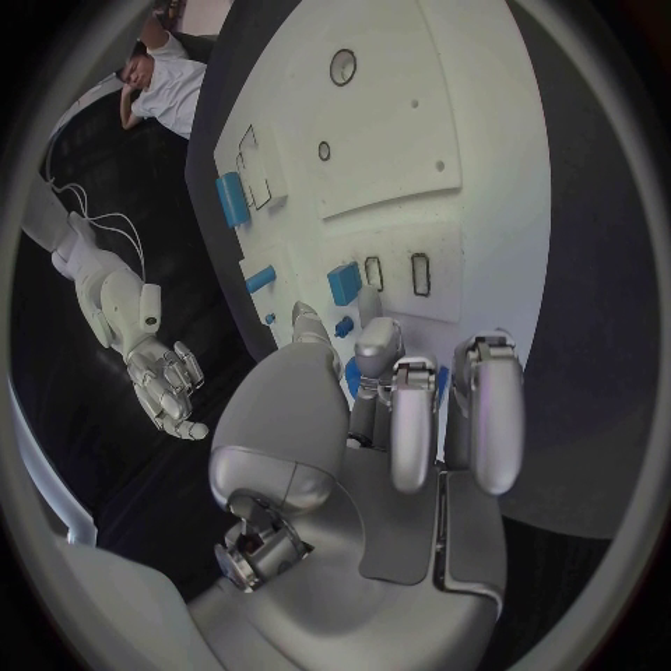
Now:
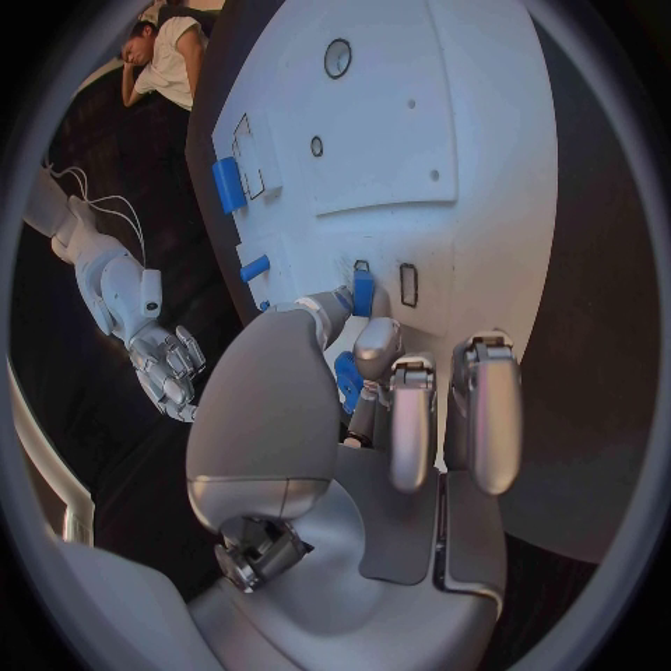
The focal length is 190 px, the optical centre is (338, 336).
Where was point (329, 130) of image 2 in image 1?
[336, 135]
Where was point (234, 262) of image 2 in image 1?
[236, 277]
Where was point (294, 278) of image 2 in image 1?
[300, 287]
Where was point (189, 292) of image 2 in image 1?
[189, 315]
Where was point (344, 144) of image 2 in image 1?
[352, 146]
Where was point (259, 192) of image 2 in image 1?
[265, 201]
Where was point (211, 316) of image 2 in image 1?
[212, 339]
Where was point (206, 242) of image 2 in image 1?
[205, 265]
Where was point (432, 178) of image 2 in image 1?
[438, 168]
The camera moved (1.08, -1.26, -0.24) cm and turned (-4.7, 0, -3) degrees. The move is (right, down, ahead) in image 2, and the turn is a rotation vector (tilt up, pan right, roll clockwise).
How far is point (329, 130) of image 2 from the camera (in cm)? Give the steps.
Same point in image 1: (336, 135)
Lens distortion: too large to triangulate
Depth ~ 9.6 cm
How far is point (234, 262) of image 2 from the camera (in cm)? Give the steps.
Same point in image 1: (236, 277)
Lens distortion: too large to triangulate
Depth ~ 39.6 cm
